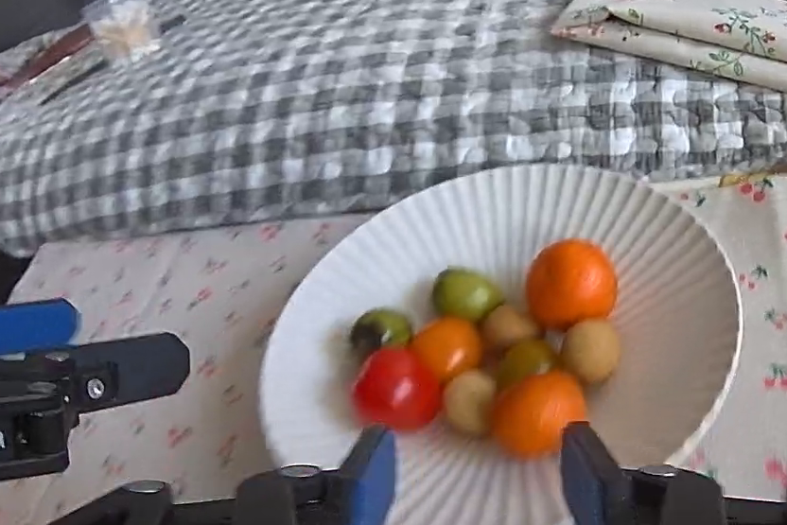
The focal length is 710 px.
Which edge should a side-to-side scan start from, right or left, if the orange @ (569, 285) is meant to come ahead of the red tomato @ (395, 392)? right
If the orange @ (569, 285) were shoved to the right across the picture, would it head toward the edge or the middle? the edge
